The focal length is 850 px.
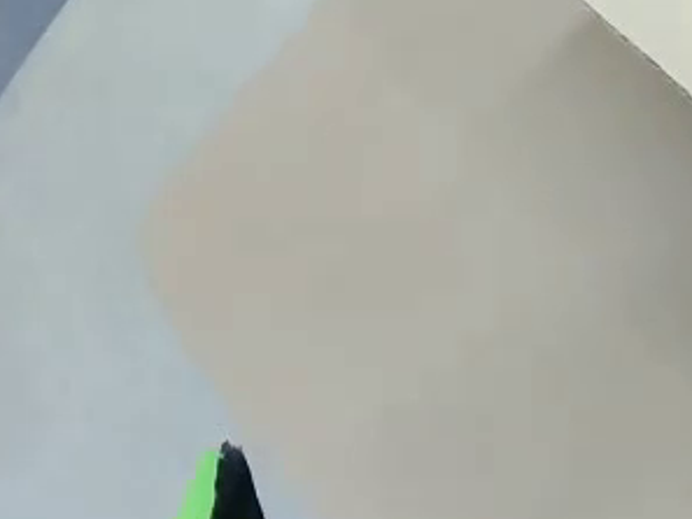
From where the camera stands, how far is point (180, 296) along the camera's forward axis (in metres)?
0.631

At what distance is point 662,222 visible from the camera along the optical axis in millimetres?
460

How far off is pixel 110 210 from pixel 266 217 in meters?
1.325

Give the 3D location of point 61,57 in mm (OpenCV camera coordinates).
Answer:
(-686, -472, 1901)

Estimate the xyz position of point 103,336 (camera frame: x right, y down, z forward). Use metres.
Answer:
(-0.547, 0.178, 1.851)

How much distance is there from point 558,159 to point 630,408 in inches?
6.11

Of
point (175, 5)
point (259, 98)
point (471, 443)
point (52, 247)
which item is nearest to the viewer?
point (471, 443)

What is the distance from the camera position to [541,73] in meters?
0.488

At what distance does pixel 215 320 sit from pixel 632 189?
0.312 metres

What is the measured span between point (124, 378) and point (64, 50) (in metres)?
0.781

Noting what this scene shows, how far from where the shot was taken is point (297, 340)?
0.582 metres

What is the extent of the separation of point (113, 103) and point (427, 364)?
1.467m

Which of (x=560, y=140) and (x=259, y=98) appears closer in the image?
(x=560, y=140)

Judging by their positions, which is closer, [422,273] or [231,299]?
[422,273]

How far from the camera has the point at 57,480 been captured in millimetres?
1957

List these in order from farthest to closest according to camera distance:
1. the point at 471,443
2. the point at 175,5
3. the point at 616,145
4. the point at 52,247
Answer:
the point at 52,247 > the point at 175,5 > the point at 471,443 > the point at 616,145

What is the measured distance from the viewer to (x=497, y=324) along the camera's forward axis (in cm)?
51.2

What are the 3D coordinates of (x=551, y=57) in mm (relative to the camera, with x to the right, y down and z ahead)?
(122, -121, 484)

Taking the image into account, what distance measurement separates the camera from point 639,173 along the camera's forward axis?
46.4 centimetres

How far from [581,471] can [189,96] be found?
139.0 centimetres

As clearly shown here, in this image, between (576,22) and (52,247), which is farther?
(52,247)

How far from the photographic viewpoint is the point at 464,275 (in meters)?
0.521

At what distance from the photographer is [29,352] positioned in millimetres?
1980
